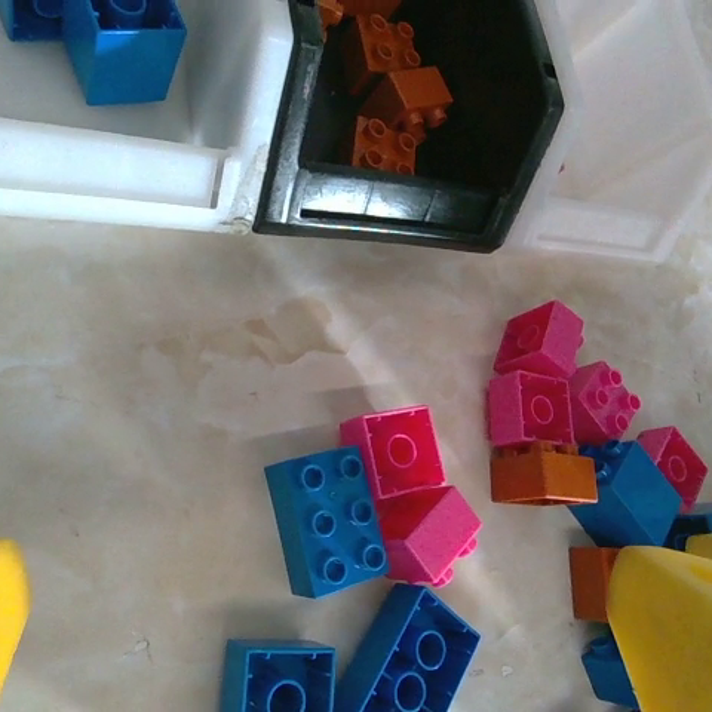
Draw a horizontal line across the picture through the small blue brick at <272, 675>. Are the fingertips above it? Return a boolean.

true

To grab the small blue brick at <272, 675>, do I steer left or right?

left

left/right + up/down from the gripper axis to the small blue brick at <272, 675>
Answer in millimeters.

left 14 millimeters; down 98 millimeters

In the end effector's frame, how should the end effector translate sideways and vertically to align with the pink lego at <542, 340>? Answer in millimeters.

right 101 millimeters; down 35 millimeters

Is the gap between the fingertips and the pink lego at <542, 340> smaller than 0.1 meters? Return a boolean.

false

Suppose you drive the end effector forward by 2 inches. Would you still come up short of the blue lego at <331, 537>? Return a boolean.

true

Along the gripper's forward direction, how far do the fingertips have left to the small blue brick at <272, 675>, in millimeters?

52 millimeters

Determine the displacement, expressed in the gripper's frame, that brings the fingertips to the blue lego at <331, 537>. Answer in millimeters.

right 5 millimeters; down 73 millimeters; forward 87 millimeters

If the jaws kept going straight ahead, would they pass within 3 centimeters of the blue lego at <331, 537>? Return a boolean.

false

